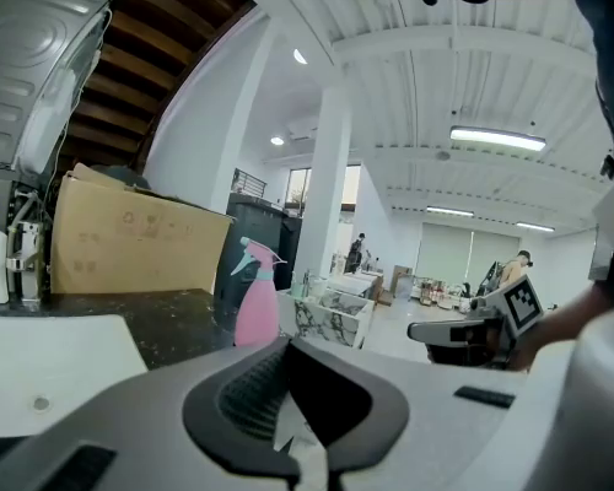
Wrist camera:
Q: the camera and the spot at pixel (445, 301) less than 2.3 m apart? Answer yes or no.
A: no
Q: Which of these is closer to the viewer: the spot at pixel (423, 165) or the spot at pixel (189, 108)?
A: the spot at pixel (189, 108)
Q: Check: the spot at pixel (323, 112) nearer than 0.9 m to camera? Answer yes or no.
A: no
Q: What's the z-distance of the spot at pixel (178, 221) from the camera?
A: 0.47 m
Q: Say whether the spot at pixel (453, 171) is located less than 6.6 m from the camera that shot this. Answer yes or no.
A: yes
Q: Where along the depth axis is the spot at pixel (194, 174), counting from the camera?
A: 0.90 m
